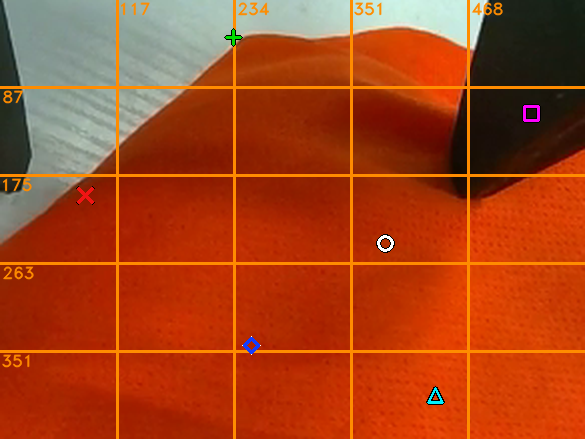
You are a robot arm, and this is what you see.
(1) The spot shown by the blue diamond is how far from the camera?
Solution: roughly 122 millimeters
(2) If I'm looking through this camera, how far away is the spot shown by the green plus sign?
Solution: roughly 185 millimeters
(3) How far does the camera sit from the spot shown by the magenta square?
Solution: roughly 121 millimeters
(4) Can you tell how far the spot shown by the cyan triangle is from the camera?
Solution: roughly 127 millimeters
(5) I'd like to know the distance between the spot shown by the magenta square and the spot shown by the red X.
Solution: roughly 73 millimeters
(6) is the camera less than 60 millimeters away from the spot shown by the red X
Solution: no
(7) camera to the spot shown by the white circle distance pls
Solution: roughly 134 millimeters
